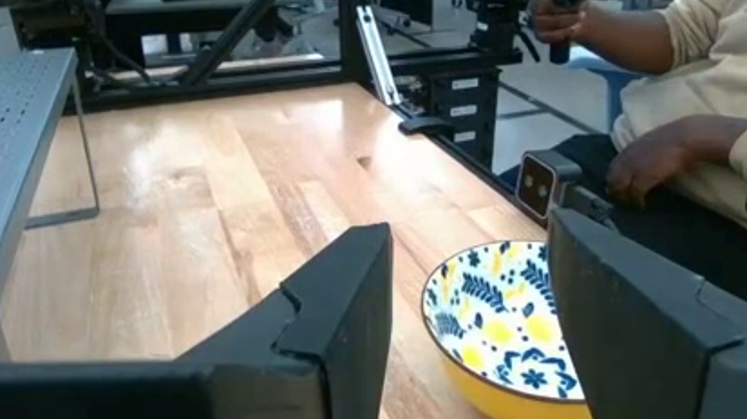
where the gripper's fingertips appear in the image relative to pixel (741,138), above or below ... below
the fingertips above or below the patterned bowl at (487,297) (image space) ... above
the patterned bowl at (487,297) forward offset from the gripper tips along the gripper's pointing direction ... 185 millimetres
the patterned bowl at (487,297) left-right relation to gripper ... right
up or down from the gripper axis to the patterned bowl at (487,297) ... down
